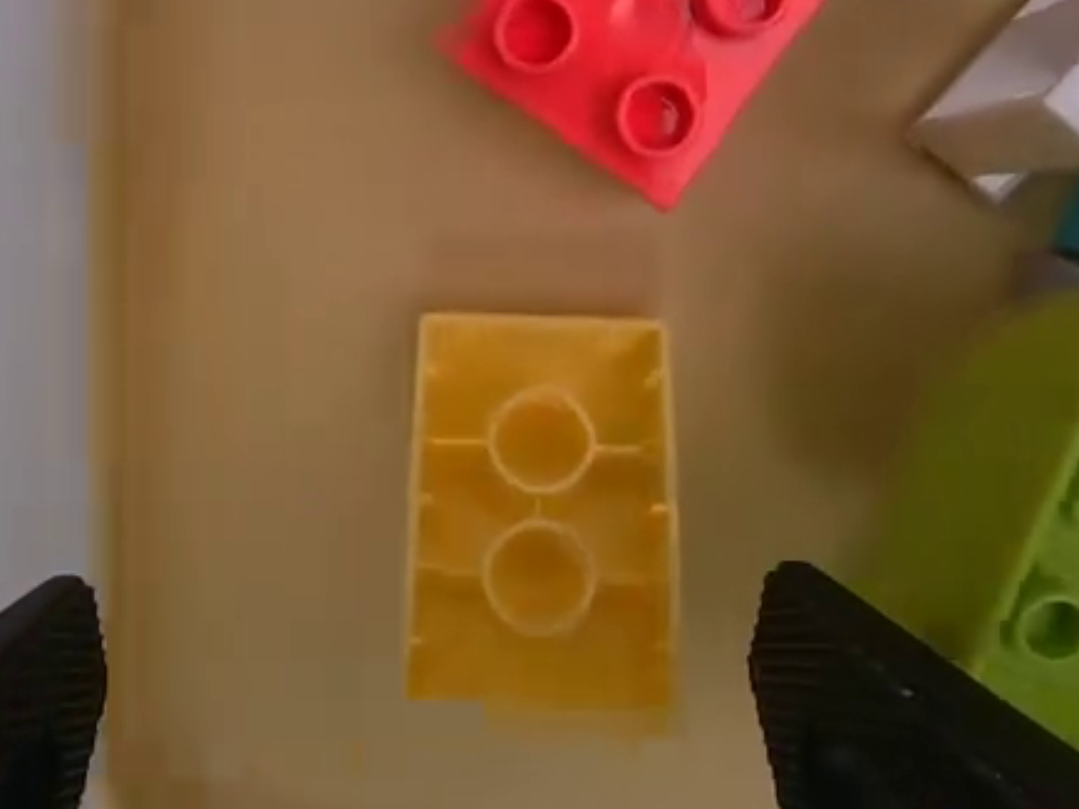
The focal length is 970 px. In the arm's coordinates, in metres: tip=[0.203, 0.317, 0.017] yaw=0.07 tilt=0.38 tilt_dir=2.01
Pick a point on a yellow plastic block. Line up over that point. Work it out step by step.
Yellow plastic block: pixel (541, 514)
Spot straight below the gripper: (461, 524)
Error right in the picture ≈ 0.010 m
Error up in the picture ≈ 0.001 m
Picture right, in the arm's axes = (cos(yaw), sin(yaw)) = (cos(0.07), sin(0.07)) = (0.998, 0.070)
Picture up, in the arm's axes = (-sin(yaw), cos(yaw)) = (-0.070, 0.998)
Move = error right × picture right + error up × picture up = 0.010 × (0.998, 0.070) + 0.001 × (-0.070, 0.998) = (0.010, 0.002) m
New position = tip + move = (0.203, 0.317) + (0.010, 0.002) = (0.213, 0.319) m
Distance to move = √(0.010² + 0.002²) = 0.010 m
Already lined up (within 0.02 m)? 0.010 < 0.02, so yes
